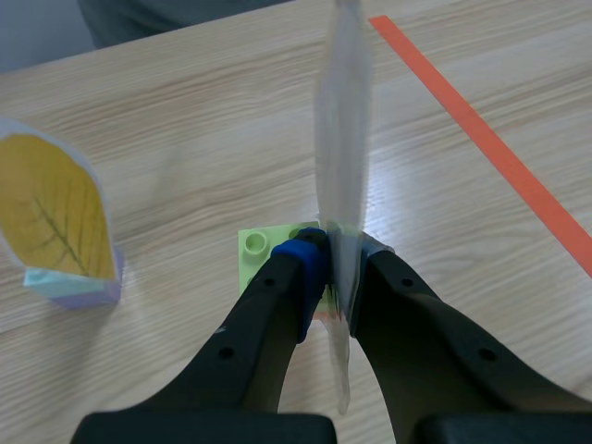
Give me the difference in range between the surface at (190, 83) and the surface at (299, 149), the first being farther. (in cm) 4.4 centimeters.
Depth reading at the surface at (517, 376)? (in cm) 6.1 centimeters.
Please report how much more distance separates the camera from the surface at (412, 33) than from the surface at (211, 289). (in cm) 11.1 centimeters.
